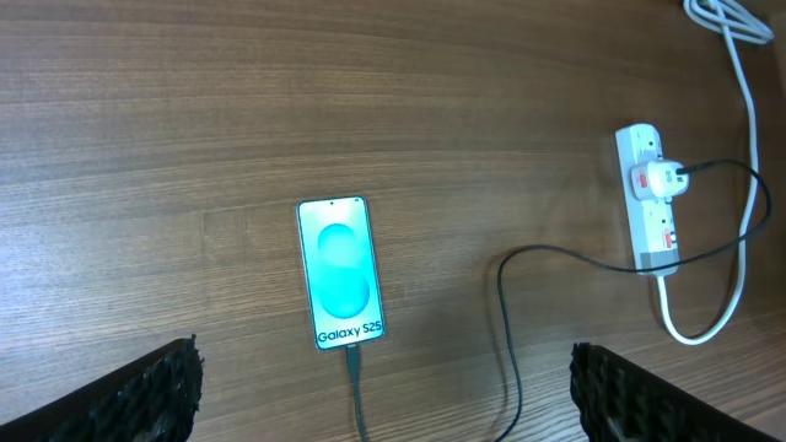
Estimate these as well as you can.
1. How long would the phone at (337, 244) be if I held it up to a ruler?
14.4 cm.
